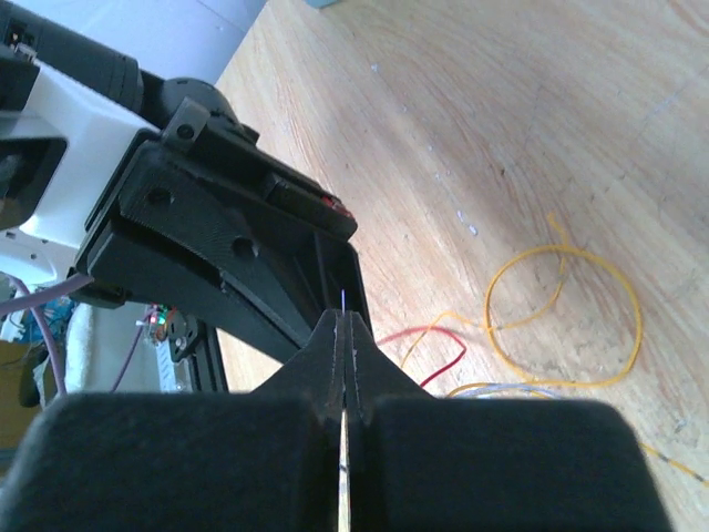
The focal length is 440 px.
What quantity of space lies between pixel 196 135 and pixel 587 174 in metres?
0.21

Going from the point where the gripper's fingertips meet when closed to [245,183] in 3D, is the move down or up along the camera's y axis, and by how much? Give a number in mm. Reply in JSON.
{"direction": "up", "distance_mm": 53}

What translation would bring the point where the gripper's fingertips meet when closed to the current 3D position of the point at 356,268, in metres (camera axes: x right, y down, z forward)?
(0.005, -0.018, 0.052)

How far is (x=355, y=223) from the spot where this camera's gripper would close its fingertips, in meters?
0.07

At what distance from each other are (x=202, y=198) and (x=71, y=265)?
368 mm

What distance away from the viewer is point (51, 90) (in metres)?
0.14

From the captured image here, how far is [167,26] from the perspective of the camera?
626 millimetres

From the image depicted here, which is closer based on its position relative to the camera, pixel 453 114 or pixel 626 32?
pixel 626 32

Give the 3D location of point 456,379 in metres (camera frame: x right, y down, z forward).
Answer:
(0.063, 0.070, 0.273)

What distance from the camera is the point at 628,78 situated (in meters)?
0.24

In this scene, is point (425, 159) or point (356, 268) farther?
point (425, 159)

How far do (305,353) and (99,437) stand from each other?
71 millimetres

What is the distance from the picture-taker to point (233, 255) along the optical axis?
0.515 ft

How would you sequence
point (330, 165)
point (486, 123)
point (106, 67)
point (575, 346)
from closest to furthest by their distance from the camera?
point (106, 67)
point (575, 346)
point (486, 123)
point (330, 165)

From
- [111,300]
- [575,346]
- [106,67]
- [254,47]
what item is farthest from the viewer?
[254,47]

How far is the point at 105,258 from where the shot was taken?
153 millimetres

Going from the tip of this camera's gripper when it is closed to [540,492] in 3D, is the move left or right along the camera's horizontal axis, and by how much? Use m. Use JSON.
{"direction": "right", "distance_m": 0.018}

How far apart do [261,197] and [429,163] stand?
182 mm

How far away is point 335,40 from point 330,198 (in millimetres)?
322

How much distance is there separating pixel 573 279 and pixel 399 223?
13.7cm

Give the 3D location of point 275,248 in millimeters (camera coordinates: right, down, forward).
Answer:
(-34, -8, 184)

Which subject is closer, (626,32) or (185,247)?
(185,247)

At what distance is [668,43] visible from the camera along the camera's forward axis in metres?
0.23

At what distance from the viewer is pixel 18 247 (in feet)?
1.31

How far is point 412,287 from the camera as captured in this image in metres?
0.31

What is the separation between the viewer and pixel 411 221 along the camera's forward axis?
32.7 centimetres

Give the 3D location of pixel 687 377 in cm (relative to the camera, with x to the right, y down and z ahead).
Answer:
(14.9, 4.9, 19.4)
